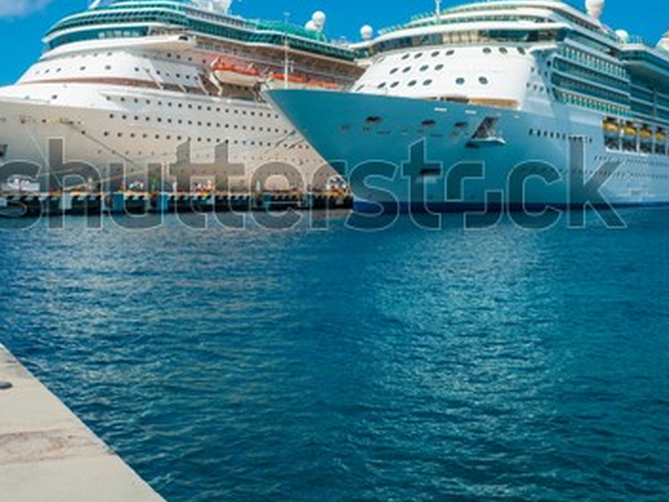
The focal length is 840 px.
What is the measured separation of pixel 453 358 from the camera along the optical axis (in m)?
13.6

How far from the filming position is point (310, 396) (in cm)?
1095

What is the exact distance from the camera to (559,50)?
52726 millimetres

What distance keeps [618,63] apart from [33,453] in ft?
205

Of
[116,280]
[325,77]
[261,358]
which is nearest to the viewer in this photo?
[261,358]

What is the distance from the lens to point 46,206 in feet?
158

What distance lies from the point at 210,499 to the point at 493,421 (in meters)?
4.04

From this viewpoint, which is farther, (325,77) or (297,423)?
(325,77)

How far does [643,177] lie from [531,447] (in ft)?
198

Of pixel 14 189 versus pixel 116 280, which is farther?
pixel 14 189

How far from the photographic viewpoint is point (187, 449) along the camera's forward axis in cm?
876

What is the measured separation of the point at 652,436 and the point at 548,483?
2.24 meters

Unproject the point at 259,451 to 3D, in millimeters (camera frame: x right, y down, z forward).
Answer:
(-777, 2061, 8812)

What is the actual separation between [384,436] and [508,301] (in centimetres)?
1071

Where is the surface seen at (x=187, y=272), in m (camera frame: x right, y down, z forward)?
(-4.10, 0.60, 23.41)

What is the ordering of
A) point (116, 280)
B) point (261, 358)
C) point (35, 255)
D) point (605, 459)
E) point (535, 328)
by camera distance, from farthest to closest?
point (35, 255)
point (116, 280)
point (535, 328)
point (261, 358)
point (605, 459)

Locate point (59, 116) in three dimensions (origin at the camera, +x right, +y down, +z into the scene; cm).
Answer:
(-1576, -768, 4760)

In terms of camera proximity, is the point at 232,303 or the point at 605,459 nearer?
the point at 605,459

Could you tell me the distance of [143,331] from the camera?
49.1 ft

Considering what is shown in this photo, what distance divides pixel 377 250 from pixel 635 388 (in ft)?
63.4

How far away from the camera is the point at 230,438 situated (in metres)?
9.17

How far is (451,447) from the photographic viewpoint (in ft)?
30.3

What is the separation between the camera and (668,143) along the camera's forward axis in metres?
71.0
